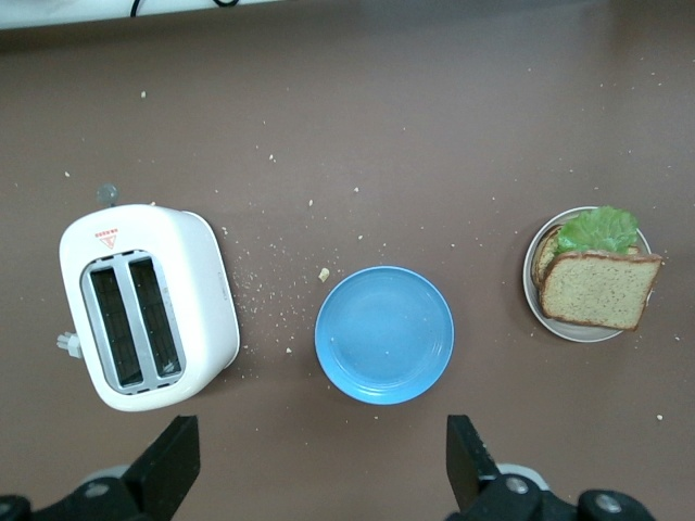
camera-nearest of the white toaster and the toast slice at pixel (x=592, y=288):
the white toaster
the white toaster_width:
18.6 cm
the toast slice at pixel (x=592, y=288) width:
14.6 cm
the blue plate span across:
19.7 cm
